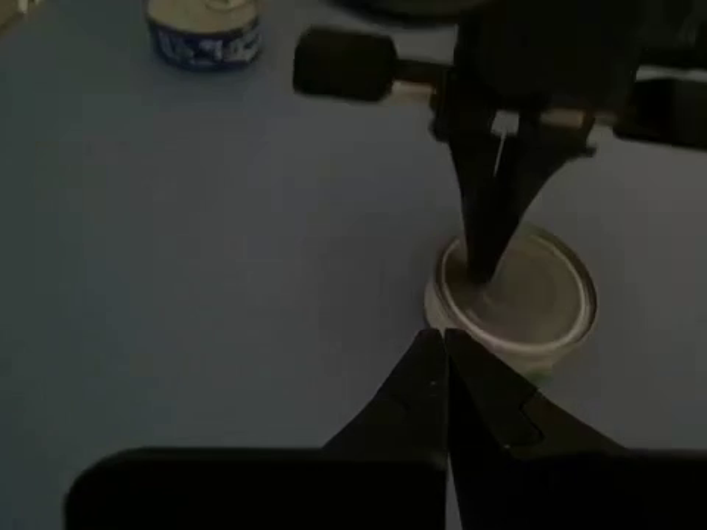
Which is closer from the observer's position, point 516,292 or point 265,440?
point 265,440

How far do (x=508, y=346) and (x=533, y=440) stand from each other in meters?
0.170

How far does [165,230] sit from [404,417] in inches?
9.67

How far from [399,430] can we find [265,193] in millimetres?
257

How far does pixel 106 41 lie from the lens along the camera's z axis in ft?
1.257

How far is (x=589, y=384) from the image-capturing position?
0.793 feet

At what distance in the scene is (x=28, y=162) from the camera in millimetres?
302

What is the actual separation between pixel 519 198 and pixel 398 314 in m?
0.089

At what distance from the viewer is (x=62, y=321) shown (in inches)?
9.56

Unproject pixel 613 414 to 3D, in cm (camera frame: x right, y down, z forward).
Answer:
(13.2, 7.6, 23.2)

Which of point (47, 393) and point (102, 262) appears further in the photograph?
point (102, 262)

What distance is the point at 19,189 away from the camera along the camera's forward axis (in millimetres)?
290

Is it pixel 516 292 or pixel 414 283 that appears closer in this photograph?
pixel 516 292

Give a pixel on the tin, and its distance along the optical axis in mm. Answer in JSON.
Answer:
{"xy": [516, 295], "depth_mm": 237}

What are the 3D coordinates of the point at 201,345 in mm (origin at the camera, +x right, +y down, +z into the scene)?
(-74, 39, 240)

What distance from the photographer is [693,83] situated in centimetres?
18.0

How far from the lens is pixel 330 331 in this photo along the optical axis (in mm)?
250

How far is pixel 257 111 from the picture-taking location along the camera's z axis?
350 millimetres
